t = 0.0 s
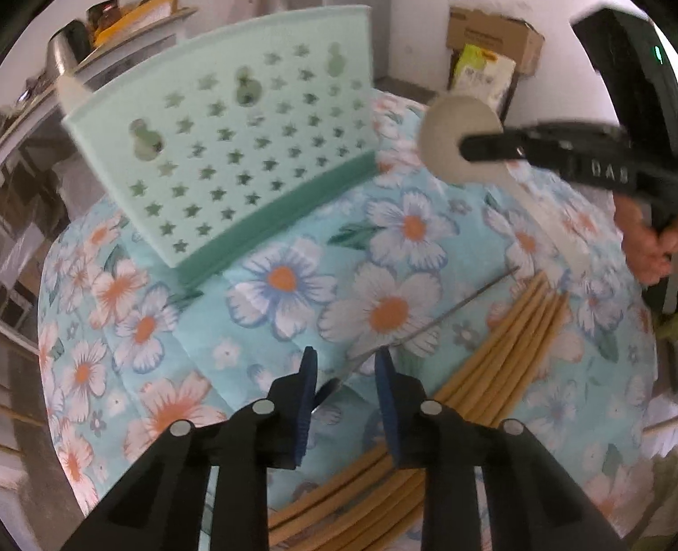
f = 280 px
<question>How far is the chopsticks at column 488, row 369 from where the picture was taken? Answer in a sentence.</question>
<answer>From the viewpoint of this photo, the chopsticks at column 488, row 369 is 4.6 in away.</answer>
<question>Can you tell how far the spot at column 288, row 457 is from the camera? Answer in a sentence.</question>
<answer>The spot at column 288, row 457 has a depth from the camera of 2.5 in.</answer>
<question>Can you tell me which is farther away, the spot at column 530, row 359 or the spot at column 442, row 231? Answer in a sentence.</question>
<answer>Comparing the spot at column 442, row 231 and the spot at column 530, row 359, the more distant object is the spot at column 442, row 231.</answer>
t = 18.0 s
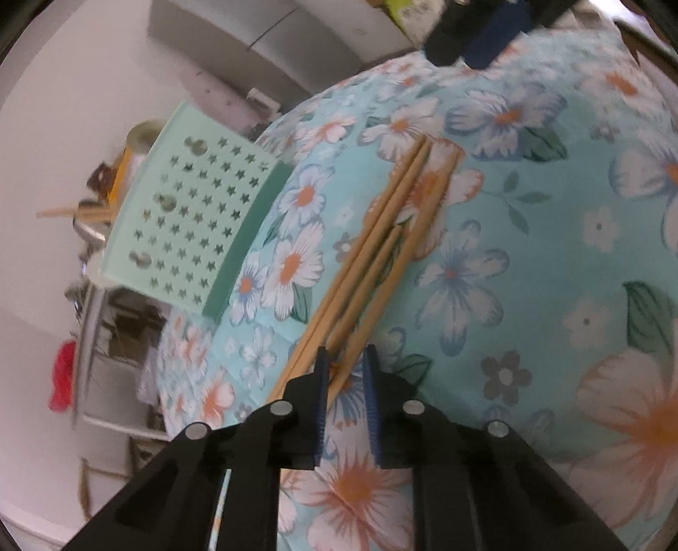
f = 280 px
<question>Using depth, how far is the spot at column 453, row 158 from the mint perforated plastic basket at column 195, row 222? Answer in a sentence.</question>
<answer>Measured in 3D, the distance from the spot at column 453, row 158 to the mint perforated plastic basket at column 195, row 222 is 8.6 in.</answer>
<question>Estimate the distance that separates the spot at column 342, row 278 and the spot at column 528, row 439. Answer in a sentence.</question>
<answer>The distance separating the spot at column 342, row 278 and the spot at column 528, row 439 is roughly 4.4 in.</answer>
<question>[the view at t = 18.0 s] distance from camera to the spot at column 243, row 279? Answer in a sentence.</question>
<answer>The z-distance from the camera to the spot at column 243, row 279 is 9.1 in.</answer>
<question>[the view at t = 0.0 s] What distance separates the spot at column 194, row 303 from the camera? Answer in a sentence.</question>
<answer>The range from the camera to the spot at column 194, row 303 is 6.0 in.</answer>
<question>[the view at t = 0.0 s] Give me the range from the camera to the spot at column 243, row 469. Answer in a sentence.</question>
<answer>Looking through the camera, the spot at column 243, row 469 is about 2.0 in away.</answer>
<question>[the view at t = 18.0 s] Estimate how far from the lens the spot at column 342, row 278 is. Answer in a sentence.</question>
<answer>The camera is separated from the spot at column 342, row 278 by 5.6 in.</answer>
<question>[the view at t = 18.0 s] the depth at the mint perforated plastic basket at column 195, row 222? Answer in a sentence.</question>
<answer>The mint perforated plastic basket at column 195, row 222 appears at a camera distance of 9.0 in.</answer>
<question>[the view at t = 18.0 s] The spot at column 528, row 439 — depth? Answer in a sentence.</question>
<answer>The estimated depth of the spot at column 528, row 439 from the camera is 2.2 in.</answer>
